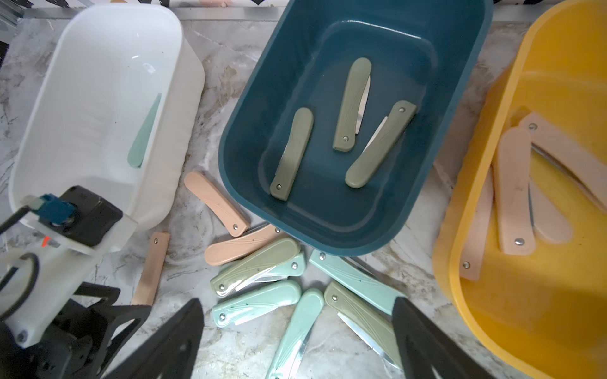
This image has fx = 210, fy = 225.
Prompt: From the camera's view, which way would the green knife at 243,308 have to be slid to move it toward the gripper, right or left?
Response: right

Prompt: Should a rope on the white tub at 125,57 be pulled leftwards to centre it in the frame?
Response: no

